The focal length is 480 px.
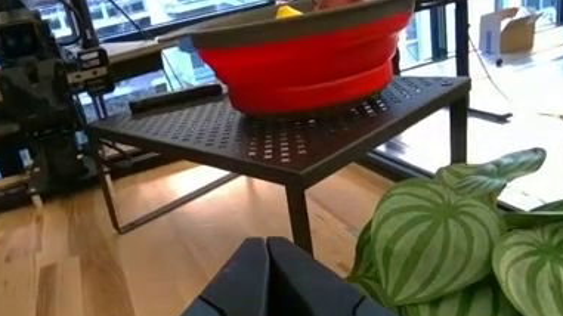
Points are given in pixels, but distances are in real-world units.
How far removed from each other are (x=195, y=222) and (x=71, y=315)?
0.593 feet

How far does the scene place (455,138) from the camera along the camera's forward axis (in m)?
0.451

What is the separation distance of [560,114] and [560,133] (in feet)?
0.941

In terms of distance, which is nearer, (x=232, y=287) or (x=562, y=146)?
(x=232, y=287)

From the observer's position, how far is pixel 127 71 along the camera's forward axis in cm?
113.9

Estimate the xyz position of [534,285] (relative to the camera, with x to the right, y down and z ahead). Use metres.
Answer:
(0.095, 0.049, 0.192)

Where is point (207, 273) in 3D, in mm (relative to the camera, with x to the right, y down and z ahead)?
(-71, 110, 449)

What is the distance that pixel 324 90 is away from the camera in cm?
36.6

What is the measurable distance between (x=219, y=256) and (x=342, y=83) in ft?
0.710

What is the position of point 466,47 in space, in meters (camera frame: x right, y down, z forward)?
(1.171, -0.705, 3.253)

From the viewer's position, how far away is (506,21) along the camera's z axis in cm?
446.9

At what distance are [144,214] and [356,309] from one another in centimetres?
55.6

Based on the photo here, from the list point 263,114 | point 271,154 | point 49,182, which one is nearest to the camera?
point 271,154

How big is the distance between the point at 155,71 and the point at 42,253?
74.0cm

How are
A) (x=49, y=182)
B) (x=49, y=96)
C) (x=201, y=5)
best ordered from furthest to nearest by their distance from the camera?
(x=201, y=5) → (x=49, y=182) → (x=49, y=96)

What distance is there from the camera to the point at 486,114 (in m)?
3.215

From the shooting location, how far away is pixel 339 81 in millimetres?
366

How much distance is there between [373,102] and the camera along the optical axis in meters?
0.402

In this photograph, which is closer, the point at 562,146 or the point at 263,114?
the point at 263,114

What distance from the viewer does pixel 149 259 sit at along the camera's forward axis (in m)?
0.488

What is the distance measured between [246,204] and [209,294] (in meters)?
0.506

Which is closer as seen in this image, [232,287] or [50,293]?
[232,287]

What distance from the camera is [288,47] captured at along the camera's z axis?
33.7 centimetres
